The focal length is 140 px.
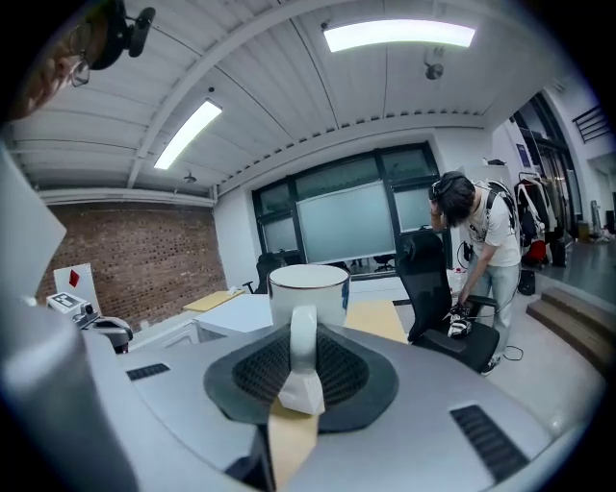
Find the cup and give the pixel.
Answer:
[309, 287]

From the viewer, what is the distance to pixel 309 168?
2562 millimetres

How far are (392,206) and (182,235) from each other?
3.943m

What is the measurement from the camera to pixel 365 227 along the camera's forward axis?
2404 millimetres

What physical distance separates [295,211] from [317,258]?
3.276 feet

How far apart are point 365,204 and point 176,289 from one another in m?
3.780

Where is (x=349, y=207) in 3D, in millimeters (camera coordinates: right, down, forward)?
(772, -781, 2448)

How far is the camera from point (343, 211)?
8.194 ft

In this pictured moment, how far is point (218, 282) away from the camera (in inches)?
120.41

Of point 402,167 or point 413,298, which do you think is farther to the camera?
point 402,167

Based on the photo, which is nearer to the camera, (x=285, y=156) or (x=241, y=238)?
(x=285, y=156)

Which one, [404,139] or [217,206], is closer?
[404,139]

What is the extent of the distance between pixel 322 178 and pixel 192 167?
2349 mm

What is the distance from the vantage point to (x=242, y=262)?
3012mm

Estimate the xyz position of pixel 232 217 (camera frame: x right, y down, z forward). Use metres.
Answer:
(-1.602, -0.740, 2.953)

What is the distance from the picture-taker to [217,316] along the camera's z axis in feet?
1.504

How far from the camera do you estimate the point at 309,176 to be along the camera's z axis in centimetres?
266.1

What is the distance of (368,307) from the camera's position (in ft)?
2.707
